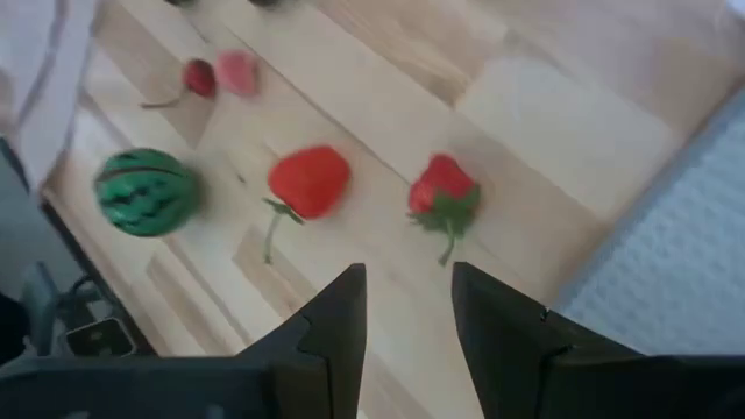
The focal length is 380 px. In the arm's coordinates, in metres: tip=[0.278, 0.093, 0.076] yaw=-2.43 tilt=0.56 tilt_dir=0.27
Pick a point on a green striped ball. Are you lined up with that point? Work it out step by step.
Green striped ball: pixel (146, 184)
Going straight down, the gripper lands at: (483, 228)
Gap right in the image ≈ -0.203 m
Gap up in the image ≈ 0.018 m
Image right, in the arm's axes = (cos(yaw), sin(yaw)) = (cos(-2.43), sin(-2.43)) = (-0.757, -0.653)
Image up, in the arm's axes = (-sin(yaw), cos(yaw)) = (0.653, -0.757)
Move = gap right · image right + gap up · image up = -0.203 · (-0.757, -0.653) + 0.018 · (0.653, -0.757) = (0.165, 0.119) m
Goal = tip + move = (0.278, 0.093) + (0.165, 0.119) = (0.443, 0.212) m
Length of the move = √(0.165² + 0.119²) = 0.203 m
Lined up (within 0.02 m)? 0.203 ≥ 0.02, so no
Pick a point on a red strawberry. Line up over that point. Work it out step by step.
Red strawberry: pixel (198, 76)
Going straight down, the gripper lands at: (483, 228)
Gap right in the image ≈ -0.192 m
Gap up in the image ≈ 0.090 m
Image right, in the arm's axes = (cos(yaw), sin(yaw)) = (cos(-2.43), sin(-2.43)) = (-0.757, -0.653)
Image up, in the arm's axes = (-sin(yaw), cos(yaw)) = (0.653, -0.757)
Move = gap right · image right + gap up · image up = -0.192 · (-0.757, -0.653) + 0.090 · (0.653, -0.757) = (0.204, 0.057) m
Goal = tip + move = (0.278, 0.093) + (0.204, 0.057) = (0.482, 0.150) m
Length of the move = √(0.204² + 0.057²) = 0.212 m
Lined up already (within 0.02 m)? 0.212 ≥ 0.02, so no
